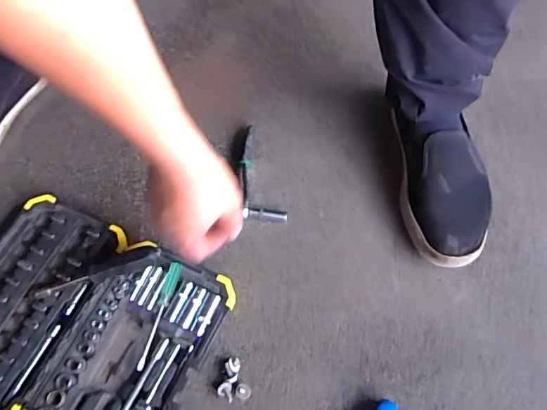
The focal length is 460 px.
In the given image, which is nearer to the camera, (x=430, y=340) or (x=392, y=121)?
(x=430, y=340)

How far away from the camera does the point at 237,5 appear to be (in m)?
0.811

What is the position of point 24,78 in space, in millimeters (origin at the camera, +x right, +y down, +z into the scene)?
(-356, -182, 653)

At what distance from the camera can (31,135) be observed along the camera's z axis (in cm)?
69.2

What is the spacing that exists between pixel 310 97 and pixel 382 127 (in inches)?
4.82

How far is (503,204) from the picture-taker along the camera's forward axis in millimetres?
630

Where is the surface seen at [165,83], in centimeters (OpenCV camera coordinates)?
(-8.4, -9.5, 35.5)

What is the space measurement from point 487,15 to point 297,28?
39.7 centimetres

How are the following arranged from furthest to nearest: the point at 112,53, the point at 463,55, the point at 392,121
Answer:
the point at 392,121 → the point at 463,55 → the point at 112,53

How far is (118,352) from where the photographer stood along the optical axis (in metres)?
0.552

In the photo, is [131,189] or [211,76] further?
[211,76]

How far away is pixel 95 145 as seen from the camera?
0.684 meters

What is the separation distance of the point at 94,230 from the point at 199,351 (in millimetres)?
216

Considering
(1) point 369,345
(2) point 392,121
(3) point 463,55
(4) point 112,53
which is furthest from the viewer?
(2) point 392,121

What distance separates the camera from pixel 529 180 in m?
0.647

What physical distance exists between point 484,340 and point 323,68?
0.465m

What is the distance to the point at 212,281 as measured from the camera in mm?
567

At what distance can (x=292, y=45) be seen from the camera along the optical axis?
2.514 feet

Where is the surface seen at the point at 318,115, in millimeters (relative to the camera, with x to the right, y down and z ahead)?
(70, -138, 700)

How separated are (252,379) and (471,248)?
312mm

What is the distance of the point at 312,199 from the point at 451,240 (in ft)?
0.622

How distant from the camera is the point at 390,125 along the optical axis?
0.681 meters
